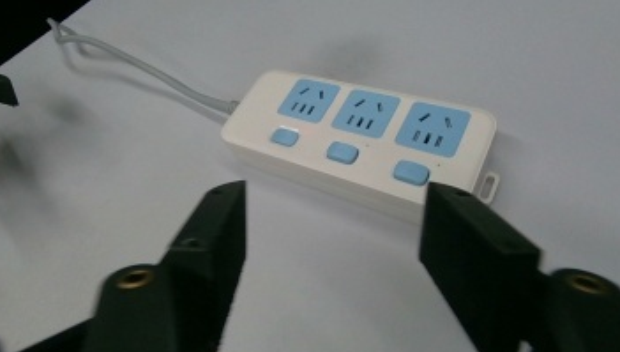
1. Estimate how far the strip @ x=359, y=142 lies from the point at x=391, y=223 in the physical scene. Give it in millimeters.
approximately 52 millimetres
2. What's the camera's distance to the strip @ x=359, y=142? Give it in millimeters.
approximately 231 millimetres
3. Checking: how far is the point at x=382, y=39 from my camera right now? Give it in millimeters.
approximately 318 millimetres
